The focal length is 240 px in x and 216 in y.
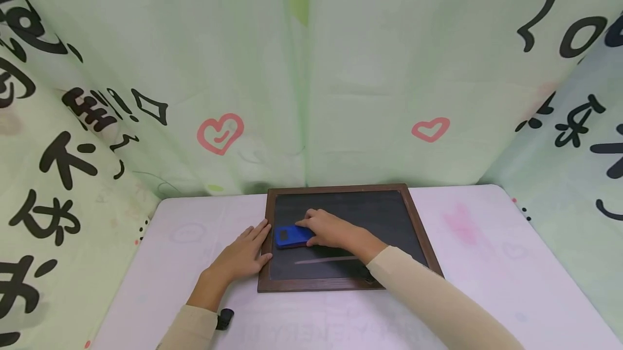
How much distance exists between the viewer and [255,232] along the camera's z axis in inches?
22.65

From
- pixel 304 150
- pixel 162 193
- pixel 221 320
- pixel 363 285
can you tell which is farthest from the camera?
pixel 162 193

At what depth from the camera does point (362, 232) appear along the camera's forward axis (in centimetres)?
45.7

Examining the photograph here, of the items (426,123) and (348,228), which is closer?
(348,228)

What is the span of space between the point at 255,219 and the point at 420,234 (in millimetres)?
415

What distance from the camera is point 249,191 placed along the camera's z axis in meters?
0.765

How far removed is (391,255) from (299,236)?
224 mm

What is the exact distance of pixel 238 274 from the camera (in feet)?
1.543

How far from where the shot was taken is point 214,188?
66.0 centimetres

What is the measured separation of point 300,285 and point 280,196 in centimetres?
26.4

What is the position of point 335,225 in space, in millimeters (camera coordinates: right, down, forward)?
(65, 113, 481)

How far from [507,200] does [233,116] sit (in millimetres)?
757

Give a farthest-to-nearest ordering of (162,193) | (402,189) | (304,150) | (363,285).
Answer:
1. (162,193)
2. (402,189)
3. (304,150)
4. (363,285)

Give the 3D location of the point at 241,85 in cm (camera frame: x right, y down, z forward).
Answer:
(-11.9, -19.2, 45.8)

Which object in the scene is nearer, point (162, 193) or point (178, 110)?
point (178, 110)

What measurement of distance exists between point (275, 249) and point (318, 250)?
104 mm

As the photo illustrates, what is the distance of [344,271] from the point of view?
20.49 inches

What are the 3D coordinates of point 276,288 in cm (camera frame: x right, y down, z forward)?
(-5.8, 27.4, 51.2)

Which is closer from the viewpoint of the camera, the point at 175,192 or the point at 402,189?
the point at 402,189

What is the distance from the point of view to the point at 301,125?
0.527 m

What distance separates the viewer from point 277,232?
57.7 centimetres

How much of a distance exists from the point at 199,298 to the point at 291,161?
0.380 meters

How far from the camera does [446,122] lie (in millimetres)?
547
